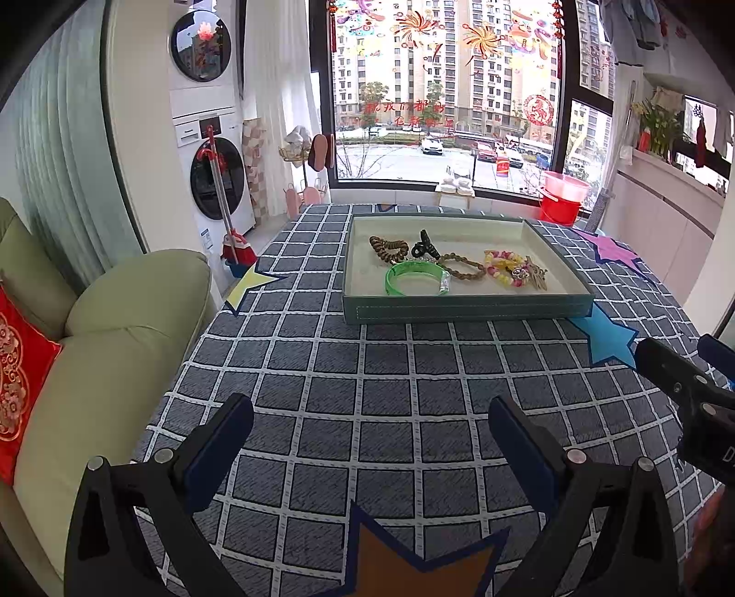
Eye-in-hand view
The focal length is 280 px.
| less depth (the spot at [502, 259] vs the spot at [512, 196]) | spot at [502, 259] |
| range to the spot at [426, 213] (millimeters) | 413 |
| the spot at [234, 281] or the spot at [227, 515] in front | spot at [227, 515] |
| depth of the spot at [471, 535] (millimeters) | 128 |
